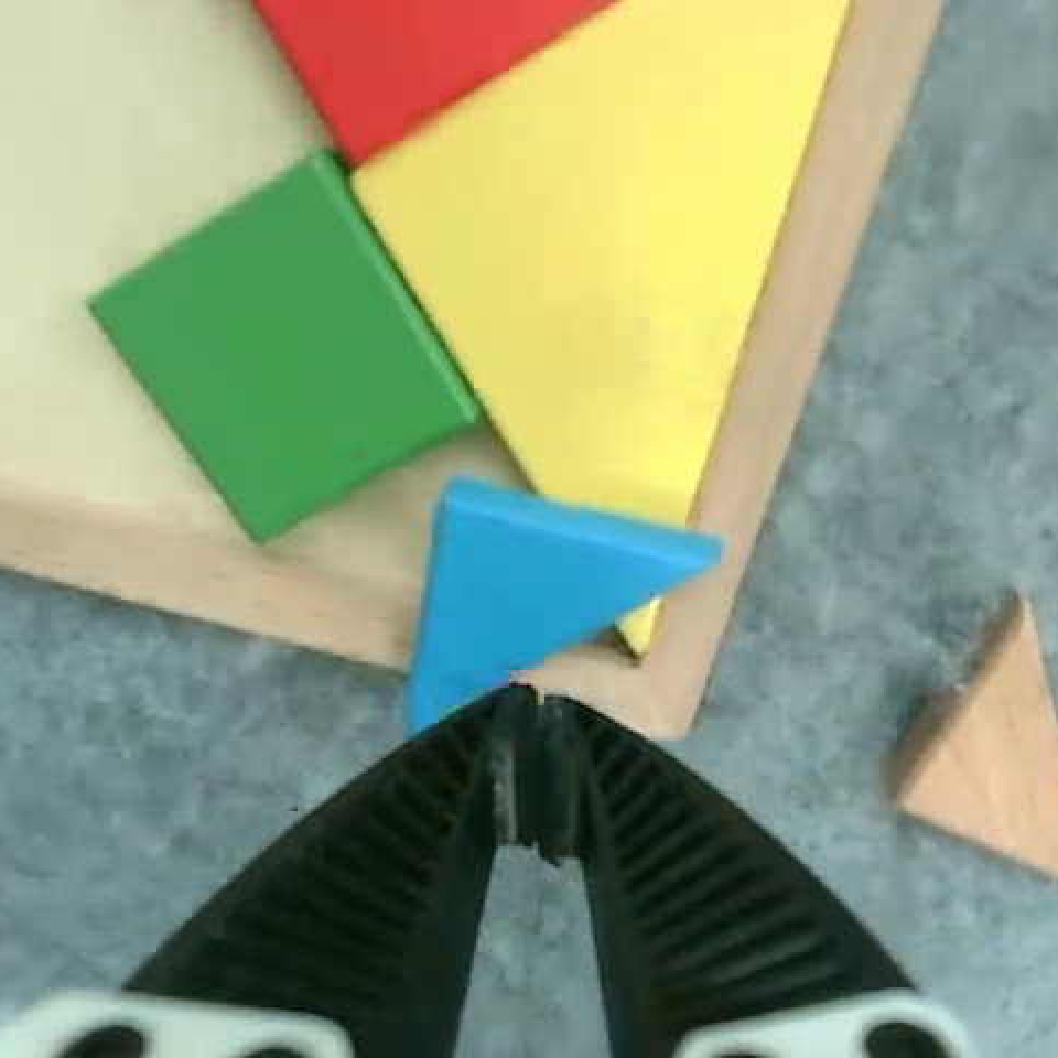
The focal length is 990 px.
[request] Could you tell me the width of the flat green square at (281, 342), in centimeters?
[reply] Around 3.5 cm.
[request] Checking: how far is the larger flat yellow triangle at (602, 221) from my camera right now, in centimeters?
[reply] Around 11.5 cm.
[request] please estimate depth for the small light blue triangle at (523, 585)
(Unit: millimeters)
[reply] Around 124 mm.
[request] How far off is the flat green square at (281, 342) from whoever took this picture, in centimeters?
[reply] Around 11.9 cm.
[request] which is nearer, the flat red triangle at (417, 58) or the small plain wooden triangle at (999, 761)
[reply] The flat red triangle.
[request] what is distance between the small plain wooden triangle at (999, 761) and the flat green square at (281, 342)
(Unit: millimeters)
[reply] Around 109 mm.
